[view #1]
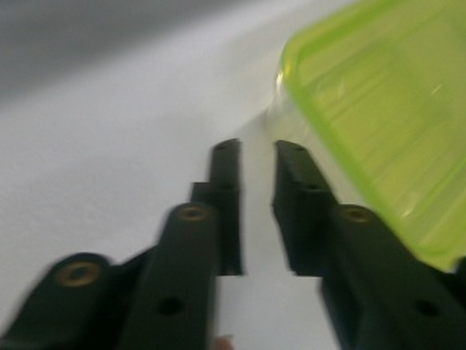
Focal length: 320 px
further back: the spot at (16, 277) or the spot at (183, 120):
the spot at (183, 120)
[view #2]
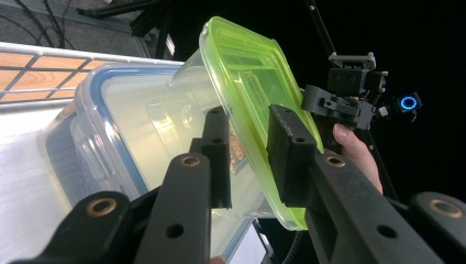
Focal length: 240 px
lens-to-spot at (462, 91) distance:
102 centimetres
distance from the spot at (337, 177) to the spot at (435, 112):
135 centimetres
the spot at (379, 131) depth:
116 centimetres
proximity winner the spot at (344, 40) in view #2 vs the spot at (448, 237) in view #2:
the spot at (448, 237) in view #2
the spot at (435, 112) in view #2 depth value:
107 centimetres
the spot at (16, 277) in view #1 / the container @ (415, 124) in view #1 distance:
22 centimetres
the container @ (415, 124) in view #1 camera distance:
20 centimetres
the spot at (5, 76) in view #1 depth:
13 centimetres
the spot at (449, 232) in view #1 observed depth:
17 centimetres
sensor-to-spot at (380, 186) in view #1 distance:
17 centimetres
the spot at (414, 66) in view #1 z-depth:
21 centimetres
